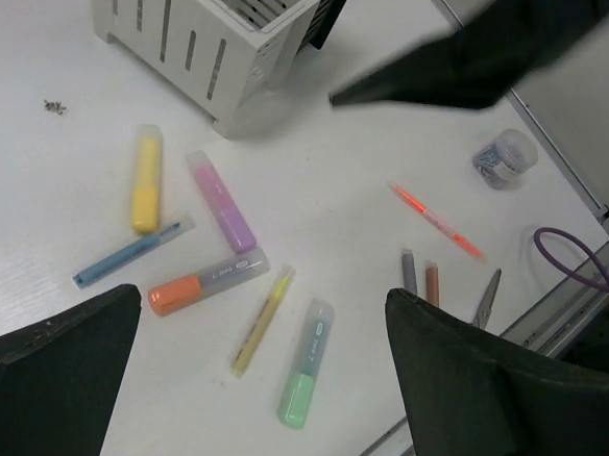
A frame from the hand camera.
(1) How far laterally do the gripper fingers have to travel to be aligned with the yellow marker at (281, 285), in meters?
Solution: 0.010 right
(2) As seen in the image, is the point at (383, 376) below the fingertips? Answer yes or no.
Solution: yes
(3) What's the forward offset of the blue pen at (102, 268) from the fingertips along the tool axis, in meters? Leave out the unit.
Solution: 0.127
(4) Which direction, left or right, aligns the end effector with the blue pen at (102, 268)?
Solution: left
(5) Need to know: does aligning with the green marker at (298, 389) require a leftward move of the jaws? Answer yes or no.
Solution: no
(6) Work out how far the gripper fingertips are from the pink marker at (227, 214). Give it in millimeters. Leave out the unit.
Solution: 260
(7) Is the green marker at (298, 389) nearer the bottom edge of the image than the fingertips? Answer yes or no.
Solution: yes
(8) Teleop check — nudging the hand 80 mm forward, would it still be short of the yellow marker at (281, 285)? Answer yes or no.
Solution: yes
